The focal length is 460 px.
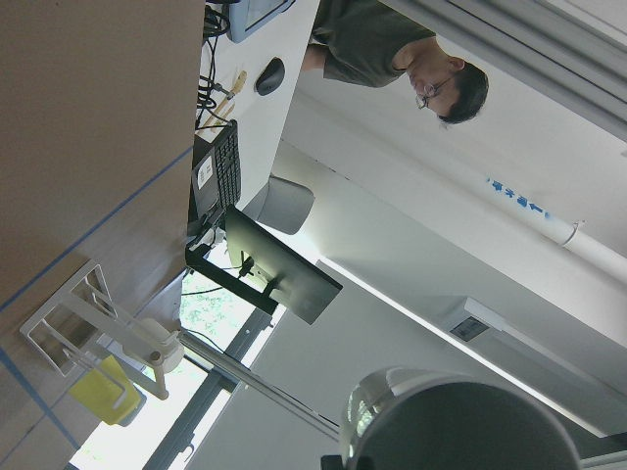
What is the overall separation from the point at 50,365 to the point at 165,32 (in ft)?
1.819

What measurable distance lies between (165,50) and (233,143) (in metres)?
0.637

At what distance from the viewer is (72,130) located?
0.477 metres

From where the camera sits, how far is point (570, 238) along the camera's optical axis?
236.1 centimetres

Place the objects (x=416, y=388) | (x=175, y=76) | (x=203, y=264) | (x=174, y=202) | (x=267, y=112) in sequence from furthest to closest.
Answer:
(x=267, y=112)
(x=203, y=264)
(x=174, y=202)
(x=175, y=76)
(x=416, y=388)

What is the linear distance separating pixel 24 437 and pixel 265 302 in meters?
0.592

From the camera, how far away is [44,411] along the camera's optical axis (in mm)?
818

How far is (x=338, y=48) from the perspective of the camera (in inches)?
62.60

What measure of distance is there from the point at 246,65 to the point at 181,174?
37.7cm

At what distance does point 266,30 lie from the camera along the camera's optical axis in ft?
3.352

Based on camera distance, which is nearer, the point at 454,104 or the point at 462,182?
the point at 454,104

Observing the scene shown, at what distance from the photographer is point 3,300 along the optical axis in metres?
0.528

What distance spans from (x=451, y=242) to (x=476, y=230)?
17.9 cm

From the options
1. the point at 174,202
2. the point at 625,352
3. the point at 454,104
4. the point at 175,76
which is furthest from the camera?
the point at 625,352

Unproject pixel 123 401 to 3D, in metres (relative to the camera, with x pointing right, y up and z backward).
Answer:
(-0.271, -0.235, -0.649)

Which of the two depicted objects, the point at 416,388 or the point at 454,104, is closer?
the point at 416,388

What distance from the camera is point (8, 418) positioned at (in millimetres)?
706

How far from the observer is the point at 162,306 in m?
1.102

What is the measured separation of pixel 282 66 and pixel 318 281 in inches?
22.21

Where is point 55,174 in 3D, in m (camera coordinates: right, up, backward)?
(-0.278, 0.068, -0.490)

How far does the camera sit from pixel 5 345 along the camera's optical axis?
0.586 meters

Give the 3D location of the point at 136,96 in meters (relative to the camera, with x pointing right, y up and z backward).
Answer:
(-0.212, 0.169, -0.544)

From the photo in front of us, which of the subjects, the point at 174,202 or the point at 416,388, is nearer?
the point at 416,388
